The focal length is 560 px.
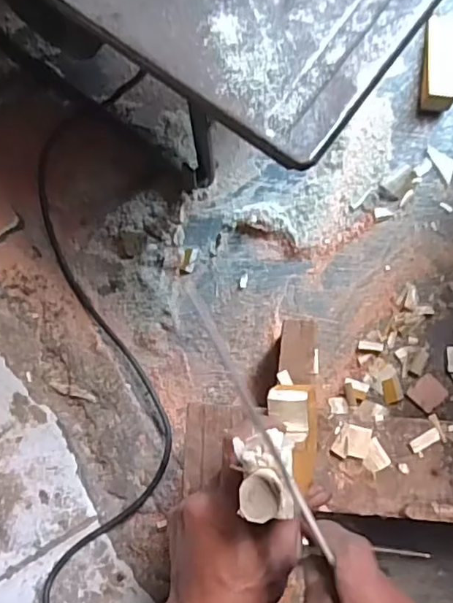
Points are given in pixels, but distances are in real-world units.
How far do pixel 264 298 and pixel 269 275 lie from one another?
0.95 inches

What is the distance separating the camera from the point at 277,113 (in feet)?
1.179

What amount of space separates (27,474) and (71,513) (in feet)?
0.194

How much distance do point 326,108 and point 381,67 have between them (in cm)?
4.3

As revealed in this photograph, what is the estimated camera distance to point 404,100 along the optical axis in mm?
622

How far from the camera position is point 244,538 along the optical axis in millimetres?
337

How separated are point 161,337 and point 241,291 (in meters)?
0.096

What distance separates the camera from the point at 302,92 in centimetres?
36.3

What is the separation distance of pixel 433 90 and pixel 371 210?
132 millimetres

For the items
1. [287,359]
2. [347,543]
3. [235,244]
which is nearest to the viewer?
[347,543]

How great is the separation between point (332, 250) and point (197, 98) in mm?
265

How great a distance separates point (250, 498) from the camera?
0.987ft

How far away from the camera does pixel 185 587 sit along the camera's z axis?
34.3 centimetres

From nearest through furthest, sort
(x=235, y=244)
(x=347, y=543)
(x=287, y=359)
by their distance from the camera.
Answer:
(x=347, y=543)
(x=287, y=359)
(x=235, y=244)

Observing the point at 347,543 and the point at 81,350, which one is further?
the point at 81,350

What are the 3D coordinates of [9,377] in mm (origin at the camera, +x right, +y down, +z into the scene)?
(-221, 79, 565)

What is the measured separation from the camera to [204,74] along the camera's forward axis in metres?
0.367

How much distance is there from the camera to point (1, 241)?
0.598 m

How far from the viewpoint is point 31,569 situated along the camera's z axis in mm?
518

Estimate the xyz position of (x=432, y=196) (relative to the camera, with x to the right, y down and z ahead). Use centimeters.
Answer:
(21.1, -10.6, 59.9)

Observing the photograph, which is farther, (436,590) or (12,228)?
(12,228)

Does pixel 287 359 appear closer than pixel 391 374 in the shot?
Yes

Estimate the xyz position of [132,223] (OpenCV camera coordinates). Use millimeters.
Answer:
(-98, -80, 600)
